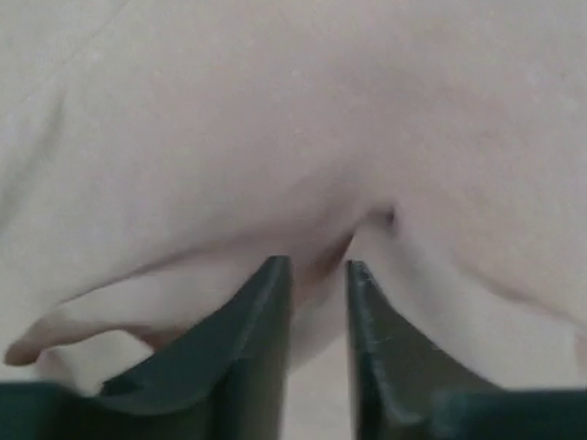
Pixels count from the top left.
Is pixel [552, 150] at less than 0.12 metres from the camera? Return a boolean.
False

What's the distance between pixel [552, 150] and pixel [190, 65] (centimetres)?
11.8

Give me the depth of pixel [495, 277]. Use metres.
0.189

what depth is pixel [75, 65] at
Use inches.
7.1

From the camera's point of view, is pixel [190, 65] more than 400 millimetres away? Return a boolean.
False

